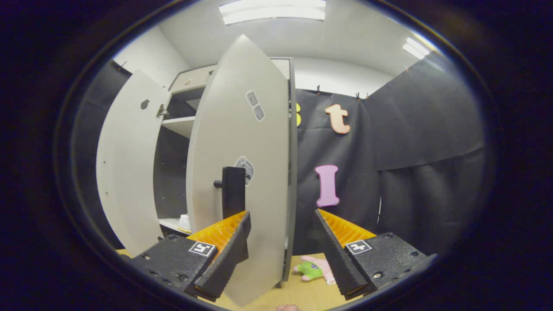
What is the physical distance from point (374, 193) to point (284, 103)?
2.925 feet

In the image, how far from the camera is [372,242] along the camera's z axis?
61 millimetres

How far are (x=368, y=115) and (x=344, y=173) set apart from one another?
600 millimetres

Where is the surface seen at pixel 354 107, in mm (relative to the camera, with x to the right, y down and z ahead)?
(635, -479, 950)

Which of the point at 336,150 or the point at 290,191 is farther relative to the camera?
the point at 336,150

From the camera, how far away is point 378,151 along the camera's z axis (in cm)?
79.5

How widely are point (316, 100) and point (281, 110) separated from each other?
82.4cm

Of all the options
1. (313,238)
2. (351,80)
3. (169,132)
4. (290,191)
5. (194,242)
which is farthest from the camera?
(351,80)

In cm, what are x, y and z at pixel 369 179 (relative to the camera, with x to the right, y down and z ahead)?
(62.6, 16.0, 78.8)

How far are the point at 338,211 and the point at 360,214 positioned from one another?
186mm

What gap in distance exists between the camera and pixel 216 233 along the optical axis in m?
0.093

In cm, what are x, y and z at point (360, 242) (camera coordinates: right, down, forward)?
(5.6, 6.5, 6.6)

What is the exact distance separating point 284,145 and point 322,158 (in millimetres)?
569

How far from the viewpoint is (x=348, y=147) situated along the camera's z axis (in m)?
0.840

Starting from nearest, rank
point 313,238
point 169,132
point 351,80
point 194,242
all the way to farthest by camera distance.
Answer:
1. point 194,242
2. point 169,132
3. point 313,238
4. point 351,80

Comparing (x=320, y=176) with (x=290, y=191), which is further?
(x=320, y=176)

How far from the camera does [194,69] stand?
402 millimetres

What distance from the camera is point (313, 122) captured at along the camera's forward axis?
0.931m

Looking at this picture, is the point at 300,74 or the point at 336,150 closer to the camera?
the point at 336,150

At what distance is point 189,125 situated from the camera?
429mm

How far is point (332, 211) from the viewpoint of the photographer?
2.533ft

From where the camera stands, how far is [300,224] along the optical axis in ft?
2.508

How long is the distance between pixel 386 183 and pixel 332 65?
5.033 feet
